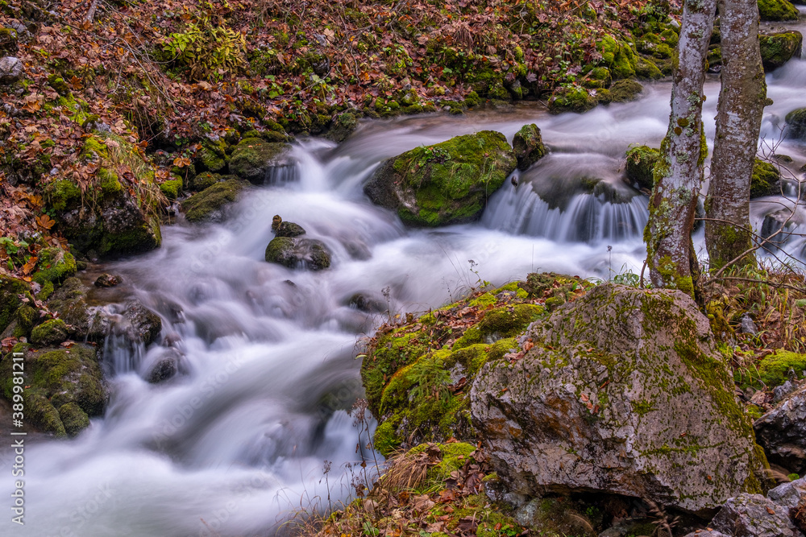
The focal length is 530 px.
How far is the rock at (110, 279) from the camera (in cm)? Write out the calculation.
Edge pixels: (96, 280), (122, 280)
Actual size: about 38.8 cm
Apparent size = 122 - 96 = 26 px
Distance = focal length * actual size / apparent size = 530 * 38.8 / 26 = 790.9 cm
